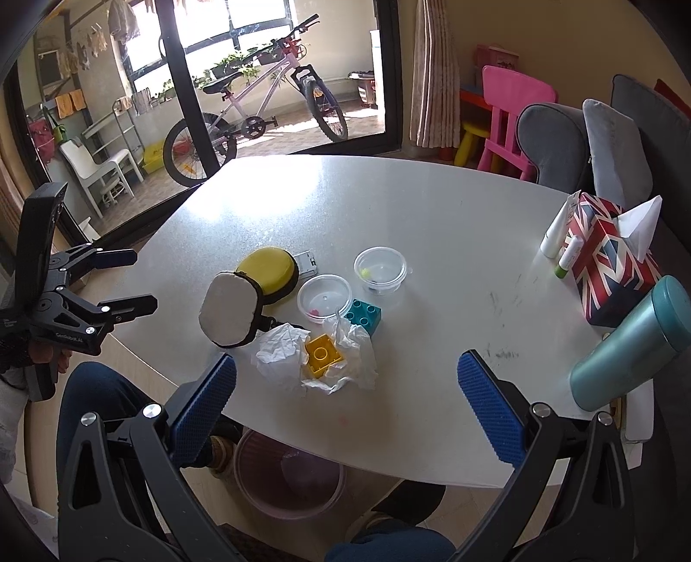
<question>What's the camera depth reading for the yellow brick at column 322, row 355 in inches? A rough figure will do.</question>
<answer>10</answer>
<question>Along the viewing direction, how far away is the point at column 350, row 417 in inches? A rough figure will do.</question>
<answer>9</answer>
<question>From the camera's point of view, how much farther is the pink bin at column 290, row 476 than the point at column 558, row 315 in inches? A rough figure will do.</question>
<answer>10</answer>
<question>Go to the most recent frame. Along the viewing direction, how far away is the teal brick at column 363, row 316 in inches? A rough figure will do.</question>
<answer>10</answer>
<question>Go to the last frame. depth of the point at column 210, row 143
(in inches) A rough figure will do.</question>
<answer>43</answer>
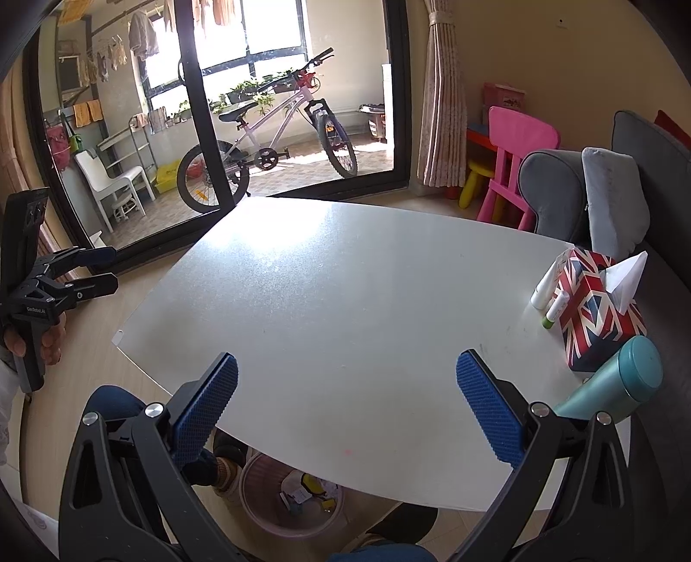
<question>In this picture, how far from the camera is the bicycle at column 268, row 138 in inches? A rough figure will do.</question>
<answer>58</answer>
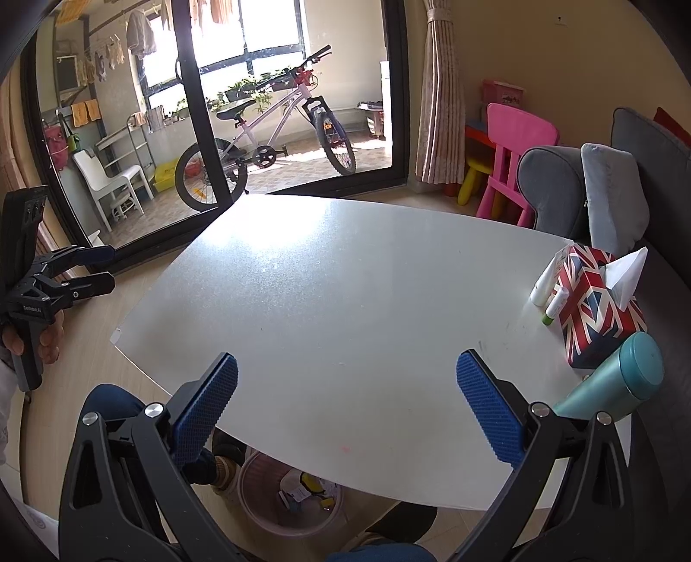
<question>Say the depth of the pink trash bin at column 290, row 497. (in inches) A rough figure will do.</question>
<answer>20</answer>
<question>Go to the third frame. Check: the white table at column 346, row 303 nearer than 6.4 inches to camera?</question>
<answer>No</answer>
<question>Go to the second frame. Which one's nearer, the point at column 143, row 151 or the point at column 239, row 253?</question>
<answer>point at column 239, row 253</answer>
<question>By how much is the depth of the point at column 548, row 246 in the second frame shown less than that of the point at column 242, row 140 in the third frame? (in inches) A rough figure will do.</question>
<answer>37</answer>
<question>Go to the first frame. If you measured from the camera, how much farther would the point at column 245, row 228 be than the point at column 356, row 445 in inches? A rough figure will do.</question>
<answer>8</answer>
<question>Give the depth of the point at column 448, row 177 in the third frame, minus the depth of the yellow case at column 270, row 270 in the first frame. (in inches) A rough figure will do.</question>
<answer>40</answer>
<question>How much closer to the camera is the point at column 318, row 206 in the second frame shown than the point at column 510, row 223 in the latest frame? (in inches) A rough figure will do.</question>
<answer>24</answer>
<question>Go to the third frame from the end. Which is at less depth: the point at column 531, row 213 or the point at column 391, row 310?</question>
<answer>point at column 391, row 310</answer>
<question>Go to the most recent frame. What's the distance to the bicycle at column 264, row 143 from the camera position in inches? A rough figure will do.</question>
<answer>58</answer>
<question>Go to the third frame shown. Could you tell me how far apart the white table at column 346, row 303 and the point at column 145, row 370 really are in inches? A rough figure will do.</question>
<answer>14</answer>
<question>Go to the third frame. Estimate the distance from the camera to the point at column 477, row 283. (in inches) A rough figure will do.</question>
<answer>16</answer>
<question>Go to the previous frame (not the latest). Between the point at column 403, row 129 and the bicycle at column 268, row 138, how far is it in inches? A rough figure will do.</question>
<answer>33</answer>
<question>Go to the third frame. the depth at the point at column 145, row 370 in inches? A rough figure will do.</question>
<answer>13</answer>
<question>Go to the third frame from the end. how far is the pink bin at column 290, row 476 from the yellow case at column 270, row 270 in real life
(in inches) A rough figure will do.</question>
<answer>21</answer>
